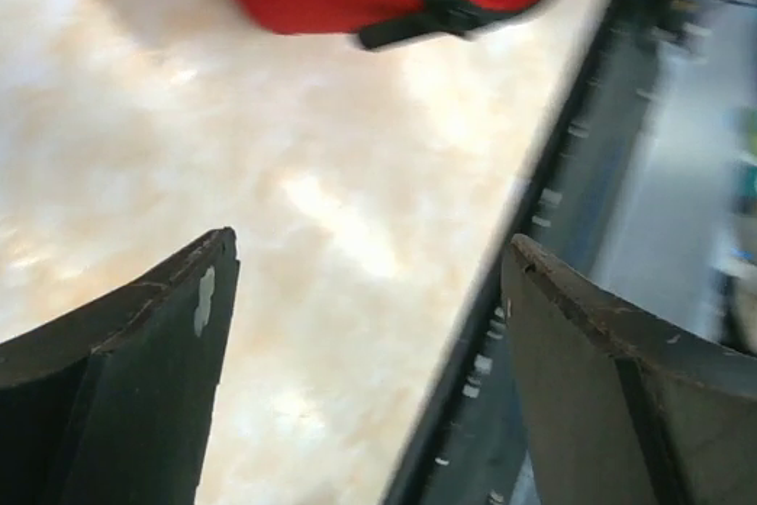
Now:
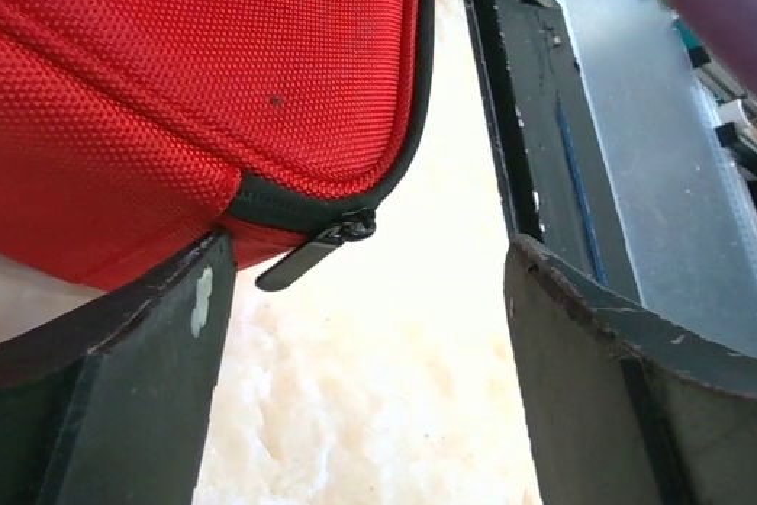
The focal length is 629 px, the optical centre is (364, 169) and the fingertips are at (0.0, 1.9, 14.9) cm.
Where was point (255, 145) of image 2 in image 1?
out of view
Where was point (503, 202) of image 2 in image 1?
[519, 179]
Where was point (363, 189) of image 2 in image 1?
[480, 7]
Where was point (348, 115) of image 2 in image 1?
out of view
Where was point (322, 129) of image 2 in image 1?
out of view
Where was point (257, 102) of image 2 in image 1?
out of view
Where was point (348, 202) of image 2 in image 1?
[467, 5]
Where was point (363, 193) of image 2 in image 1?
[478, 9]
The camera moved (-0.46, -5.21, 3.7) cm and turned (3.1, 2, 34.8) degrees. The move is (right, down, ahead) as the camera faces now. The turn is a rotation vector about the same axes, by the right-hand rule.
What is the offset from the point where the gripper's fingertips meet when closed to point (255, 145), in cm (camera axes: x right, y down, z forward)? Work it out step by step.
Same point in image 1: out of view, so can't triangulate
Depth ≈ 13.9 cm
Right of the camera = (x - centre x) * depth / focal length = (255 - 364) * 13.9 / 629 = -2.4 cm
Down from the camera = (y - centre y) * depth / focal length = (145 - 169) * 13.9 / 629 = -0.5 cm
From the fingertips = (right, down, depth) - fingertips = (-2.4, -0.5, 13.9) - (0.0, 1.9, 14.9) = (-2.4, -2.4, -1.0) cm
Between the fingers? no
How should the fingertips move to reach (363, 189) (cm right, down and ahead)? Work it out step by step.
Same point in image 1: (480, 7)
Lens distortion: small
Corrected for the turn = (480, 7) rotated by (-3.1, -2, -34.8) degrees = (356, 11)
Parallax in y = 11 - 189 = -178 px
Pixels from centre = 11 - 169 = -158 px
Depth = (focal length * move down - pixels from centre * move ahead) / parallax = (629 * (-5.21) - (-158) * 3.7) / (-178) = (-3277.09 - (-584.6)) / (-178) = -2692.49 / (-178) = 15.1 cm
Right of the camera = (x - centre x) * depth / focal length = (363 - 364) * 15.1 / 629 = 0.0 cm
Down from the camera = (y - centre y) * depth / focal length = (189 - 169) * 15.1 / 629 = 0.5 cm
From the fingertips = (right, down, depth) - fingertips = (0.0, 0.5, 15.1) - (0.0, 1.9, 14.9) = (0.0, -1.4, 0.2) cm
Between the fingers? maybe
